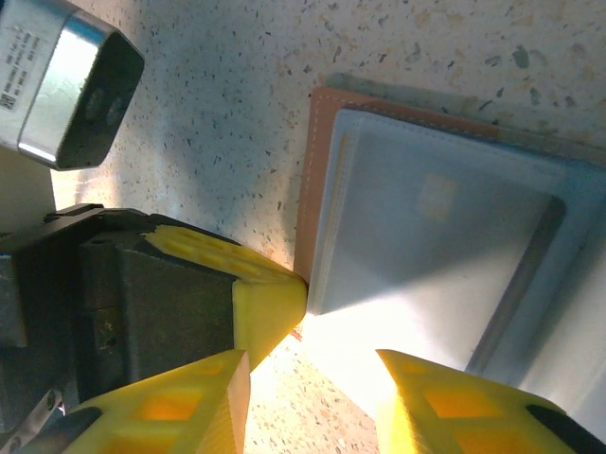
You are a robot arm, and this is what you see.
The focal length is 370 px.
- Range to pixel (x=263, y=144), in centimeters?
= 15.3
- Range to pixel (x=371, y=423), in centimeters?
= 14.5
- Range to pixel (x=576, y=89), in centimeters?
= 7.8
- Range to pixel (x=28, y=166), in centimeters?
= 12.4
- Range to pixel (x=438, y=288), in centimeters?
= 9.8
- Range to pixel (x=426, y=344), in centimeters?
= 10.5
